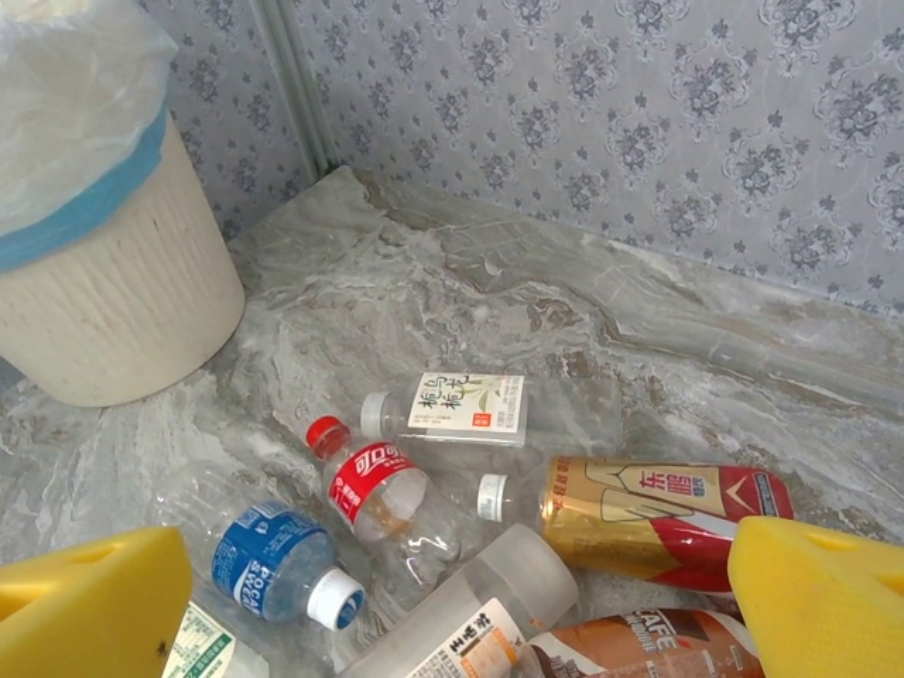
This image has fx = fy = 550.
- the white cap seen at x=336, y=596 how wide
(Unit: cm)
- 3.1 centimetres
